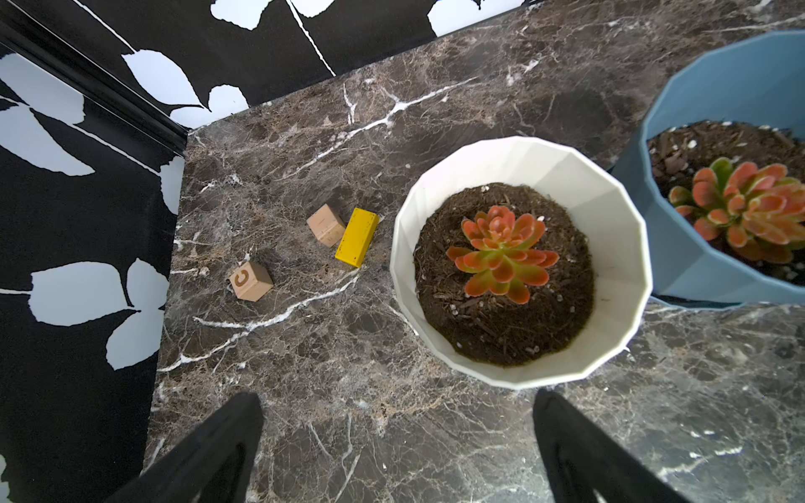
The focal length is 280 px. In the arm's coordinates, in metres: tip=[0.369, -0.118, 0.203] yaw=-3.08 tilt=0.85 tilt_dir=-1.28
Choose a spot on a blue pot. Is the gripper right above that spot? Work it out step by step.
Blue pot: at (719, 86)
Where the gripper would land: (444, 372)
Offset right in the picture ≈ 0.193 m
Offset up in the picture ≈ 0.164 m
Picture right, in the arm's axes = (cos(yaw), sin(yaw)) = (cos(-3.08), sin(-3.08)) = (-0.998, -0.062)
Picture up, in the arm's axes = (-sin(yaw), cos(yaw)) = (0.062, -0.998)
Move = offset right × picture right + offset up × picture up = 0.193 × (-0.998, -0.062) + 0.164 × (0.062, -0.998) = (-0.182, -0.176) m
Target = tip + move = (0.369, -0.118) + (-0.182, -0.176) = (0.187, -0.294) m
Distance to move = √((-0.182)² + (-0.176)²) = 0.253 m
Lined up (within 0.02 m)? 0.253 ≥ 0.02, so no
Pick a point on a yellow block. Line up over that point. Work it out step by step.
Yellow block: at (358, 237)
Where the gripper would land: (444, 372)
Offset right in the picture ≈ -0.085 m
Offset up in the picture ≈ 0.130 m
Picture right, in the arm's axes = (cos(yaw), sin(yaw)) = (cos(-3.08), sin(-3.08)) = (-0.998, -0.062)
Picture up, in the arm's axes = (-sin(yaw), cos(yaw)) = (0.062, -0.998)
Move = offset right × picture right + offset up × picture up = -0.085 × (-0.998, -0.062) + 0.130 × (0.062, -0.998) = (0.093, -0.124) m
Target = tip + move = (0.369, -0.118) + (0.093, -0.124) = (0.462, -0.242) m
Distance to move = √(0.093² + (-0.124)²) = 0.155 m
Lined up to begin with (within 0.02 m)? 0.155 ≥ 0.02, so no
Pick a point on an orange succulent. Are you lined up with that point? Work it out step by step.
Orange succulent: at (501, 252)
Where the gripper would land: (444, 372)
Offset right in the picture ≈ 0.051 m
Offset up in the picture ≈ 0.072 m
Picture right, in the arm's axes = (cos(yaw), sin(yaw)) = (cos(-3.08), sin(-3.08)) = (-0.998, -0.062)
Picture up, in the arm's axes = (-sin(yaw), cos(yaw)) = (0.062, -0.998)
Move = offset right × picture right + offset up × picture up = 0.051 × (-0.998, -0.062) + 0.072 × (0.062, -0.998) = (-0.046, -0.075) m
Target = tip + move = (0.369, -0.118) + (-0.046, -0.075) = (0.323, -0.193) m
Distance to move = √((-0.046)² + (-0.075)²) = 0.088 m
Lined up (within 0.02 m)? 0.088 ≥ 0.02, so no
